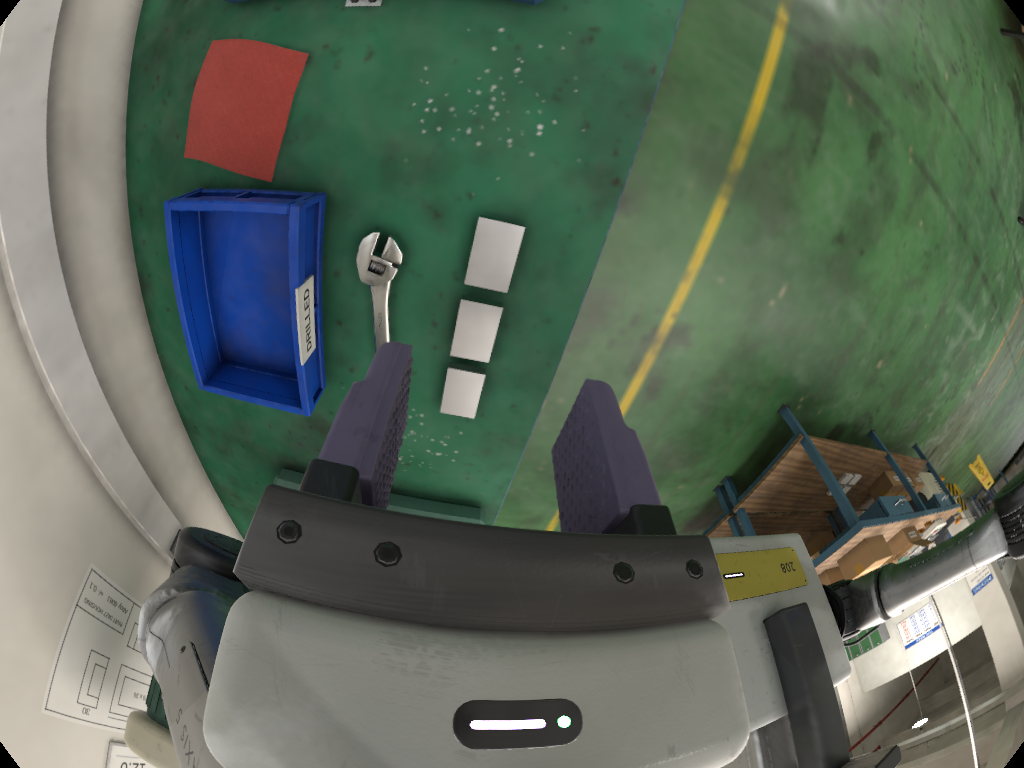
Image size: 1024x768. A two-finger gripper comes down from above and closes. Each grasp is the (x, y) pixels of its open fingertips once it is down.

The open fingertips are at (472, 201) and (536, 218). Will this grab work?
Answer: No

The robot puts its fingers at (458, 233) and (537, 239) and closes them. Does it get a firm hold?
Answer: Yes

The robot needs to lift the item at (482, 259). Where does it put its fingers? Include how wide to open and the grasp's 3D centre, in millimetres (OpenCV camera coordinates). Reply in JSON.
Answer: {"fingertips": [[463, 246], [525, 259]], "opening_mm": 71, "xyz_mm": [-20, -146, 403]}

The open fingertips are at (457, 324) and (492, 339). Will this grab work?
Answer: No

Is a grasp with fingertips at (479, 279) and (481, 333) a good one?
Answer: No

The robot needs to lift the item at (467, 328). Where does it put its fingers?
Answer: [[447, 321], [503, 333]]

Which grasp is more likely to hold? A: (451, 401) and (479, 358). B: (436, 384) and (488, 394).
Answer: B

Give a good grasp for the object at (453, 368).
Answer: [[438, 384], [487, 393]]

